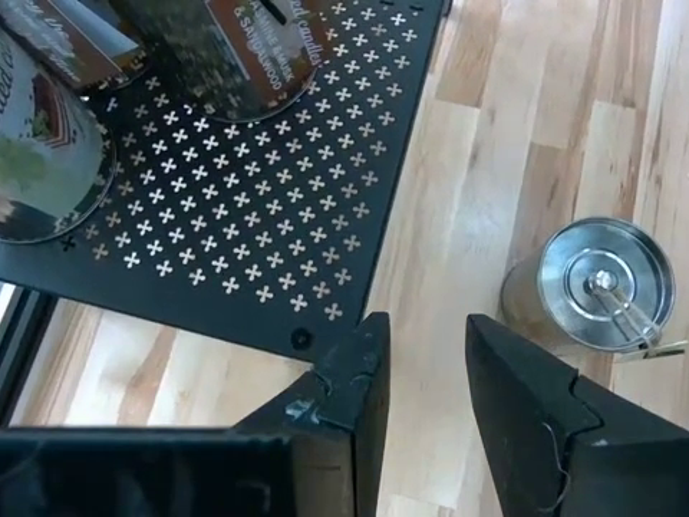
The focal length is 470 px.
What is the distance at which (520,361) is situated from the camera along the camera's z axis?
7.7 centimetres

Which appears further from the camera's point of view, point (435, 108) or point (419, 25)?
point (435, 108)

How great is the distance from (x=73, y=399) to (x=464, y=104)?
0.376 meters

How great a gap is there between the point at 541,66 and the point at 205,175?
12.02 inches

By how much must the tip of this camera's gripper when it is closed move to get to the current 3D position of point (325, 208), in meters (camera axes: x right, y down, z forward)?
(-0.029, -0.043, 0.112)

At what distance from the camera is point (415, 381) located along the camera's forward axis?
0.334 metres

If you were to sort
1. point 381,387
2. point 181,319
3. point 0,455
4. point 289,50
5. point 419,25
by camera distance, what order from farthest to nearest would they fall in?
point 419,25 > point 181,319 > point 289,50 > point 381,387 > point 0,455

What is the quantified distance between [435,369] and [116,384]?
0.232m

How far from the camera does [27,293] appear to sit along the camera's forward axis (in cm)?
36.0

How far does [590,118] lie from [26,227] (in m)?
0.387

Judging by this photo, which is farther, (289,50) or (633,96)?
(633,96)

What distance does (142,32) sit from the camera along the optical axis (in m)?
0.181

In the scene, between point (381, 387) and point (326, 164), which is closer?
point (381, 387)

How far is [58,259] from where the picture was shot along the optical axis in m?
0.226

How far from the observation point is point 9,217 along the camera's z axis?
0.204m

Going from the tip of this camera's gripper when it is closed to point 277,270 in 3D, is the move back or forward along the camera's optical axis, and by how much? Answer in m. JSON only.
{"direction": "forward", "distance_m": 0.107}

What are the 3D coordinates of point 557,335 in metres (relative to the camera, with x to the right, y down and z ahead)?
(0.126, 0.045, 0.263)

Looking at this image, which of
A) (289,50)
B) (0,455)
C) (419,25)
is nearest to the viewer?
(0,455)

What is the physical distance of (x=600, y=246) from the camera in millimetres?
258

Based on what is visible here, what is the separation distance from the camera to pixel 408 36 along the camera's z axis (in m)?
0.238

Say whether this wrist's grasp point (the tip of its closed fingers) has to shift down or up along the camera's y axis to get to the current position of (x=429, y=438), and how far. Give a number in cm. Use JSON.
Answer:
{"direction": "down", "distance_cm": 10.8}

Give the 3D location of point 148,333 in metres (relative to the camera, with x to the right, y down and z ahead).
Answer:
(-0.144, 0.056, 0.358)

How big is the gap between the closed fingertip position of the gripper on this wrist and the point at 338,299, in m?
0.104

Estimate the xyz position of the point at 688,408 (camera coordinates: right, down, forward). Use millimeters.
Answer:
(246, 108, 308)

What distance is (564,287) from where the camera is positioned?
10.07 inches

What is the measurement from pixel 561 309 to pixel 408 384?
128 millimetres

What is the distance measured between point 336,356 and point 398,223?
0.946 ft
